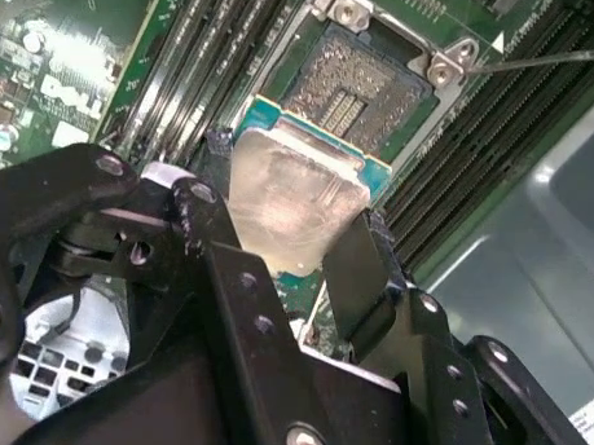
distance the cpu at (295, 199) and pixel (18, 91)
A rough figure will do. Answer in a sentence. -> The estimated distance from pixel (18, 91) to the cpu at (295, 199) is 13 centimetres.
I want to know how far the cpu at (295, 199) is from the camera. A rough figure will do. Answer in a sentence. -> In this image, the depth of the cpu at (295, 199) is roughly 15 centimetres.
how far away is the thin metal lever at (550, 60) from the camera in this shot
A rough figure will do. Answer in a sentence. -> The thin metal lever at (550, 60) appears at a camera distance of 20 centimetres.
